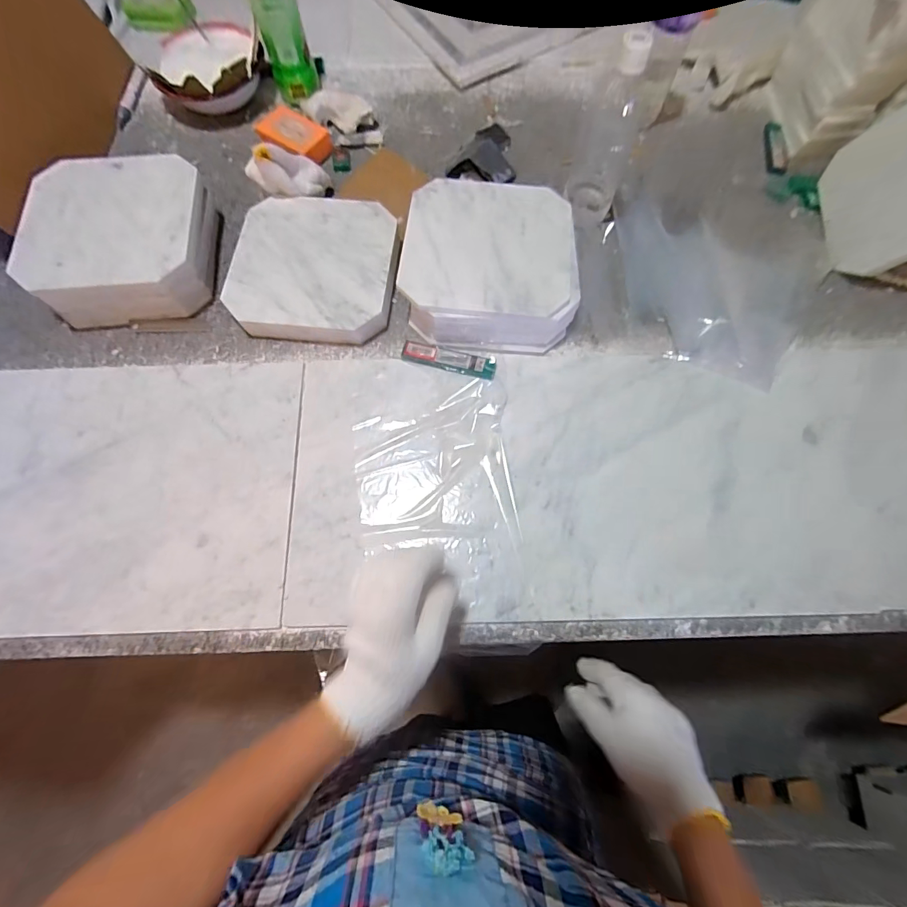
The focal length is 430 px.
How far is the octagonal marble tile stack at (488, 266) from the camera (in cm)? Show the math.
Edges: (397, 270), (579, 271)
Real size: about 22.9 cm
Size in pixels = sqrt((579 - 397)^2 + (271 - 270)^2) = 182 px
Depth = focal length * real size / size in pixels = 430 * 22.9 / 182 = 54.1 cm
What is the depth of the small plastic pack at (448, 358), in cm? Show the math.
Edges: (402, 350), (496, 370)
Real size: about 11.6 cm
Size in pixels = sqrt((496 - 402)^2 + (370 - 350)^2) = 96 px
Depth = focal length * real size / size in pixels = 430 * 11.6 / 96 = 52.0 cm
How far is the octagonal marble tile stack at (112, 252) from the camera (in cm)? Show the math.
Edges: (12, 242), (216, 242)
Real size: about 25.7 cm
Size in pixels = 216 - 12 = 204 px
Depth = focal length * real size / size in pixels = 430 * 25.7 / 204 = 54.2 cm
